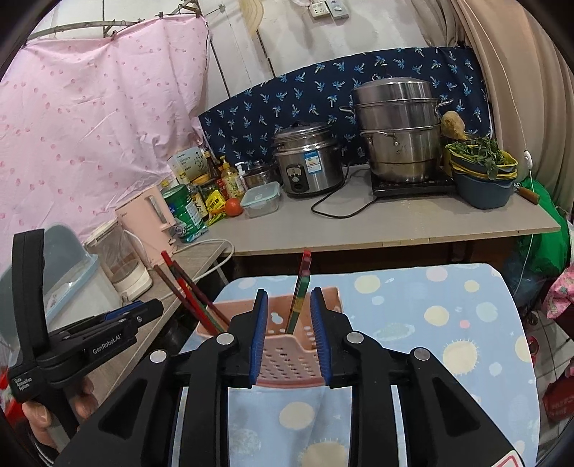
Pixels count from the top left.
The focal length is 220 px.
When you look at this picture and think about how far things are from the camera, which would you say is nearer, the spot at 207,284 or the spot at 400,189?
spot at 400,189
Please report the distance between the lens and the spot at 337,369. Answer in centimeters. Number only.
6.5
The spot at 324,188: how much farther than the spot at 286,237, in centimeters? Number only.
16.9
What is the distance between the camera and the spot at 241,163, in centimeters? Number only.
107.0
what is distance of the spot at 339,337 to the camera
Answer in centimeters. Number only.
8.0
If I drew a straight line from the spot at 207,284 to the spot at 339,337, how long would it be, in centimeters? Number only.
67.3
